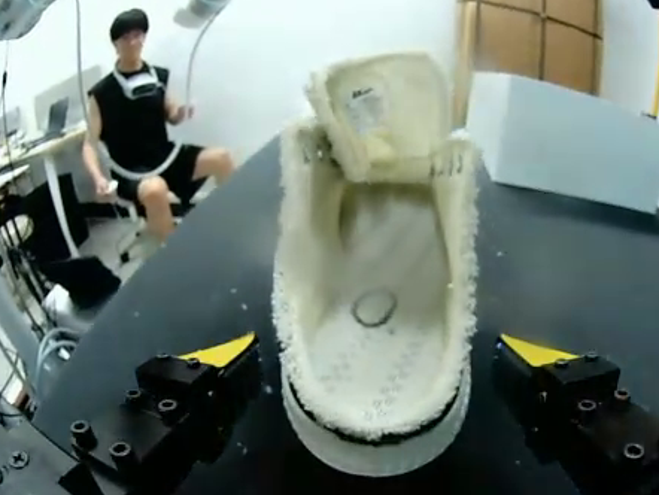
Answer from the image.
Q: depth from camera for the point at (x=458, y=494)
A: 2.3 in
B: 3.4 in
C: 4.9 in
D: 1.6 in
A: B
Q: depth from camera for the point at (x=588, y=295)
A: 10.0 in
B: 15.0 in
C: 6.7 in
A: C
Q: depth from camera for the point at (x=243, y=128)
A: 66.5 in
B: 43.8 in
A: A
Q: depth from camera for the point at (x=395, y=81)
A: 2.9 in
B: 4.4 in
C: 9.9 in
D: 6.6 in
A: D
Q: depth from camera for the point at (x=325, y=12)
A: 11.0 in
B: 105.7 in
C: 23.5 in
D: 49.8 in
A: D
